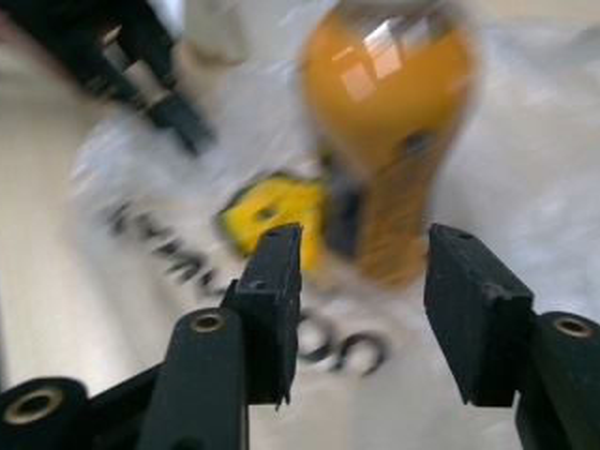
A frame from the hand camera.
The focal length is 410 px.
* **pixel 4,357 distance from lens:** 0.216 metres
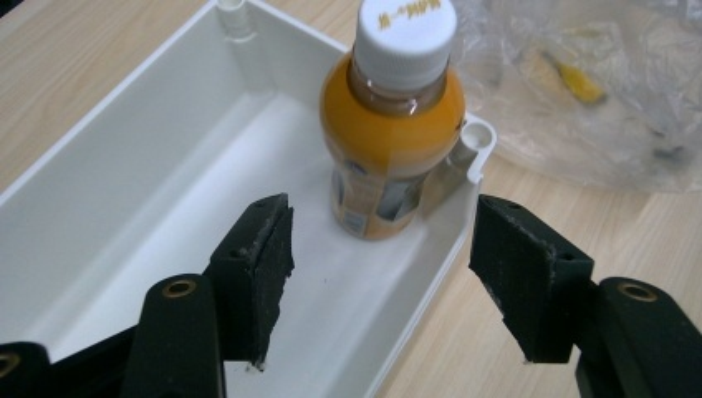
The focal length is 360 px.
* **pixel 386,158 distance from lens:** 0.135 metres
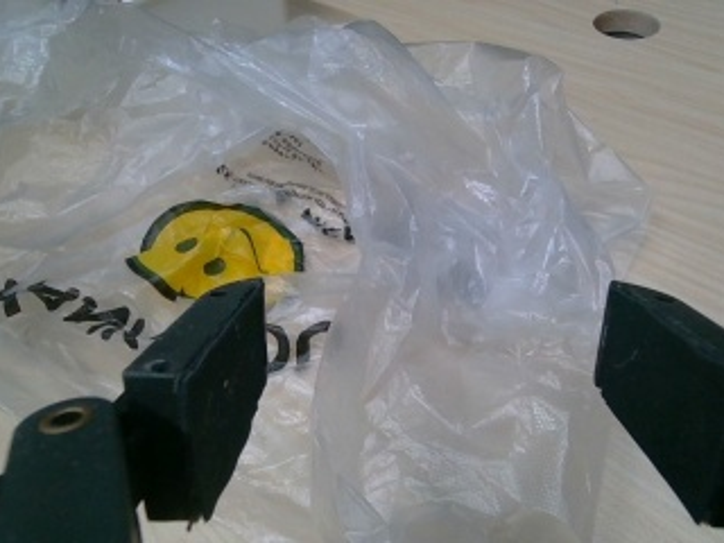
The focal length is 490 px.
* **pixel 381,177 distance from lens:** 0.221 metres
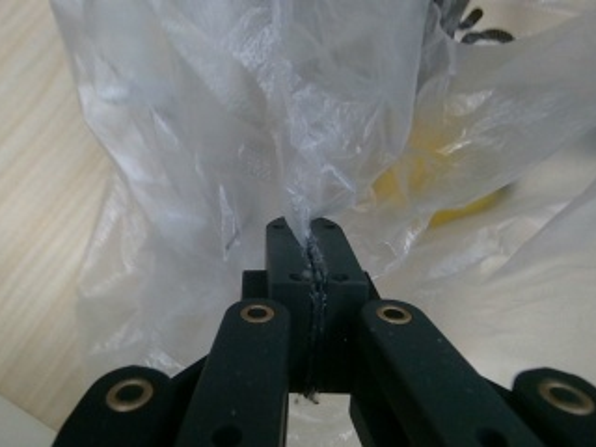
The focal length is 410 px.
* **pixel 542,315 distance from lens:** 0.172 metres
